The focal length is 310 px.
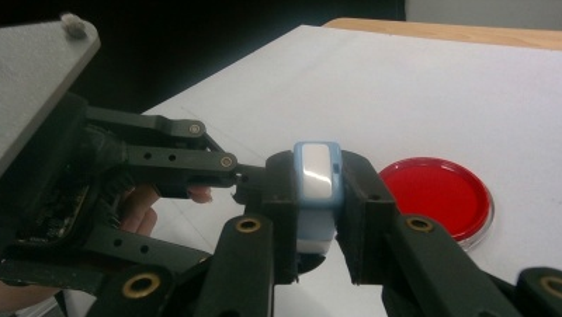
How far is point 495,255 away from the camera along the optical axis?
17.9 cm

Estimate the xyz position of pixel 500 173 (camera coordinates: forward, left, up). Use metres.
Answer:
(0.221, -0.163, -0.011)

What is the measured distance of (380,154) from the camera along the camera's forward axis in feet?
0.886

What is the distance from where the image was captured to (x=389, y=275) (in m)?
0.073

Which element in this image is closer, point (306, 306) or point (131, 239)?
point (131, 239)

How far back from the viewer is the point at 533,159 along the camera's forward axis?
0.223 meters

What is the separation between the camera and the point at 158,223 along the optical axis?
276 millimetres

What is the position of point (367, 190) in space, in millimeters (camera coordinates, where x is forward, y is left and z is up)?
(79, -22, -8)

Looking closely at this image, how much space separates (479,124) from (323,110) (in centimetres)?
15.3

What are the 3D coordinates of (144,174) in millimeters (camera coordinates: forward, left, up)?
(133, 59, -7)

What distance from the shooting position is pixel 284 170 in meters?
0.090

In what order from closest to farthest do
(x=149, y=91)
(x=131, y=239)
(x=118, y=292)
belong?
1. (x=118, y=292)
2. (x=131, y=239)
3. (x=149, y=91)

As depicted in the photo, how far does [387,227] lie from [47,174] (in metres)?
0.096

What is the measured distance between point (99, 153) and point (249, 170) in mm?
59

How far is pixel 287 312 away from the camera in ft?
0.615

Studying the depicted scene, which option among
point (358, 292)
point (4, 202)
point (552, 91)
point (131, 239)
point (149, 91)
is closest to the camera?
point (4, 202)

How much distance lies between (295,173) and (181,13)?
0.584m

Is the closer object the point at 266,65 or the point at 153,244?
the point at 153,244

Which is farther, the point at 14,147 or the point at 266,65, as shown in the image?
the point at 266,65

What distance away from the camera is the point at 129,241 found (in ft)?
0.375

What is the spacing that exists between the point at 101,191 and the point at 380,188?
10.7 centimetres

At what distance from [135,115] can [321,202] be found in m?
0.094

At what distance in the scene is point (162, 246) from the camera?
0.378 ft
